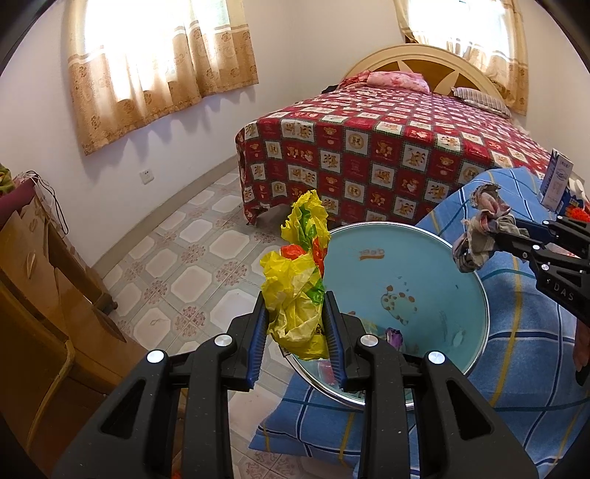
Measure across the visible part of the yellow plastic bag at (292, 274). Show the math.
Physical size ≈ 2.8 cm
Opposite edges: (264, 274), (322, 275)
Size in pixels = sqrt((322 - 264)^2 + (275 - 274)^2) = 58 px
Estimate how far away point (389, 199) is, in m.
0.750
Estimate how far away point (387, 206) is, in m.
0.775
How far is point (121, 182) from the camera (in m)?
1.079
